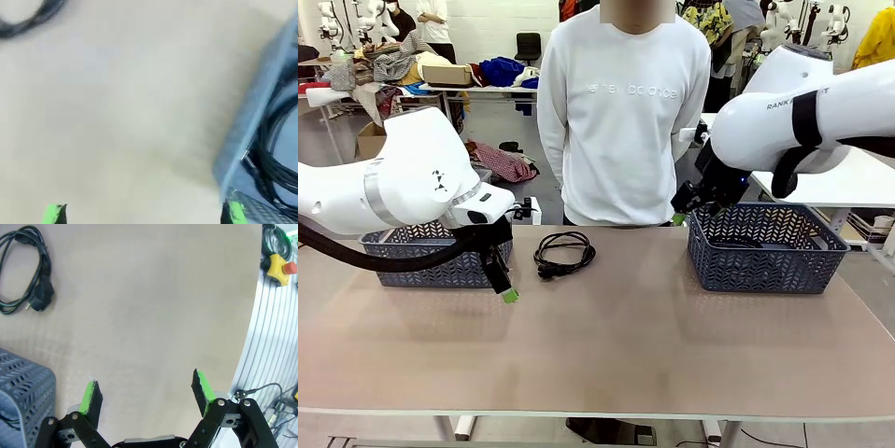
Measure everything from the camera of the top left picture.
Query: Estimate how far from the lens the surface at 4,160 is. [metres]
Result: approx. 0.360 metres
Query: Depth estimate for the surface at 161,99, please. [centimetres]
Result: approx. 34.9 centimetres
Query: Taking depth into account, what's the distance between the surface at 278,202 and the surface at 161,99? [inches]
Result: approx. 7.7 inches
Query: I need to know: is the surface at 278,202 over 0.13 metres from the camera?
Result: yes
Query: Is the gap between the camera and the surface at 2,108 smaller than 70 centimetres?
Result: yes
